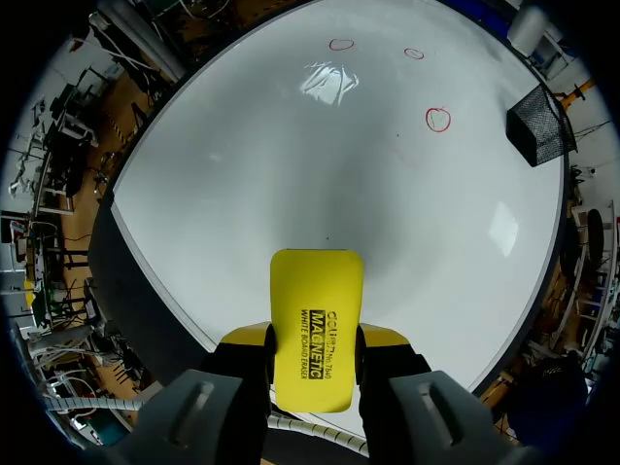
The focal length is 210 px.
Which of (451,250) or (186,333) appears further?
(186,333)

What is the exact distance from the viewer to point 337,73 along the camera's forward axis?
182 millimetres

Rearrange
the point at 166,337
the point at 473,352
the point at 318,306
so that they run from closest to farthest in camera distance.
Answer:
the point at 318,306 → the point at 473,352 → the point at 166,337

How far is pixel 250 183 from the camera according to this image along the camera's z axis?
18.2 centimetres

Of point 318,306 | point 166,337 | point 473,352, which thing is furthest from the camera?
point 166,337

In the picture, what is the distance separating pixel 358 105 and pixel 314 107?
1.76 inches

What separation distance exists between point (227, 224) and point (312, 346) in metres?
0.138

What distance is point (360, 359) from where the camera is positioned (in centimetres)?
7.8

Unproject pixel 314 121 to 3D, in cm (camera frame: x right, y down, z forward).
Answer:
(0.4, -10.9, 18.0)

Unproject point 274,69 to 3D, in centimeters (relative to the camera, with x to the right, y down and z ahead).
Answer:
(-4.5, -20.0, 19.1)

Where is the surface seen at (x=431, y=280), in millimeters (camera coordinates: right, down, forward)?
(111, 43, 160)

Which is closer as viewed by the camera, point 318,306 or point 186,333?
point 318,306

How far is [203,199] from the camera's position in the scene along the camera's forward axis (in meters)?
0.187

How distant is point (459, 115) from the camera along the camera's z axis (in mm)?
164

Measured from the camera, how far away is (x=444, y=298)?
15.7 centimetres

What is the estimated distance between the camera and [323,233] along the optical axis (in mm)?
172

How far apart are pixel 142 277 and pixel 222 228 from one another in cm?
14.7

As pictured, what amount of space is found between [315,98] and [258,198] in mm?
121

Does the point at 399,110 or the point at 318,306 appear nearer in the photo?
the point at 318,306

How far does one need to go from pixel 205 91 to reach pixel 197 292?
0.821 ft

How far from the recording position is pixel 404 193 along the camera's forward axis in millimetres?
167

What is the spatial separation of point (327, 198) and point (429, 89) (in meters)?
0.191

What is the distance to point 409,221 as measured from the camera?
0.165m
